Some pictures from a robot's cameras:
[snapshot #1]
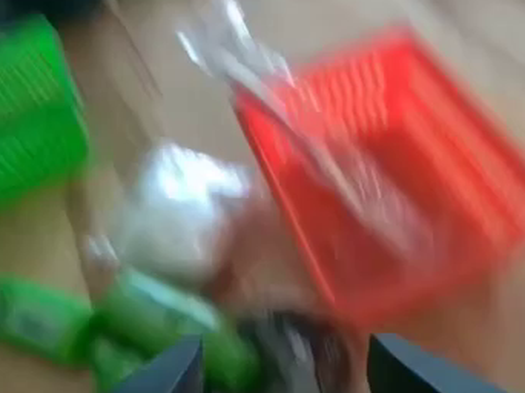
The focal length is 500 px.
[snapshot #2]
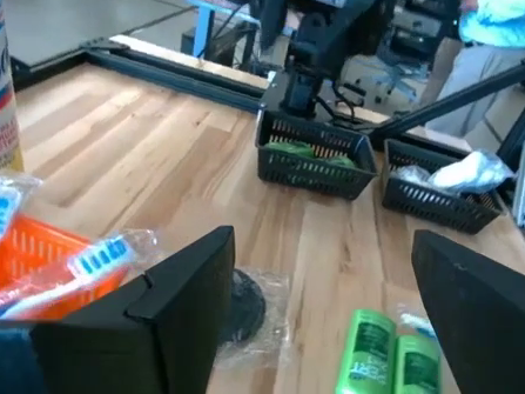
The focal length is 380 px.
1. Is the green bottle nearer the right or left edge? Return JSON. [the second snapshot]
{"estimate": "right"}
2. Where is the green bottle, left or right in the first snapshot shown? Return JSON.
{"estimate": "left"}
